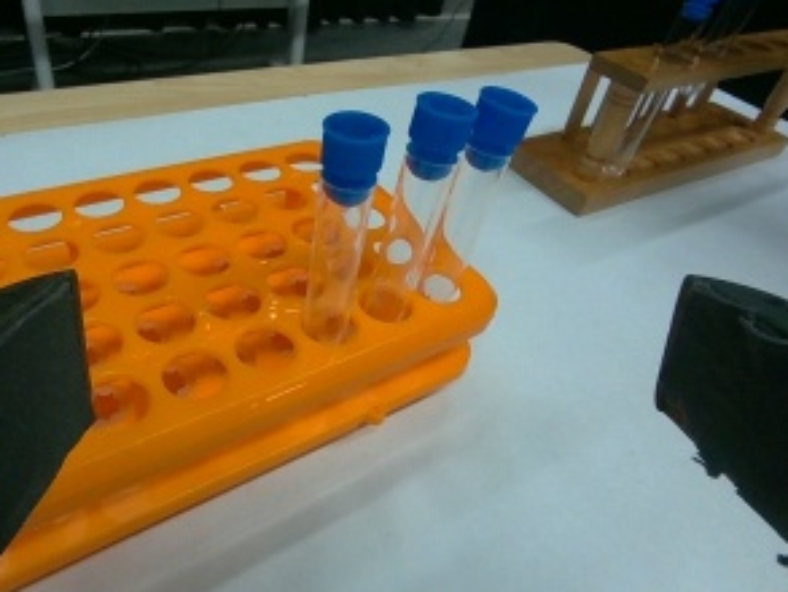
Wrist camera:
Given the orange rack seen at (224, 394), is the blue-capped test tube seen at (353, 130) left or right of it in the image? Right
If someone slid the orange rack seen at (224, 394) over to the blue-capped test tube, would it travel up or down in the frame? Up
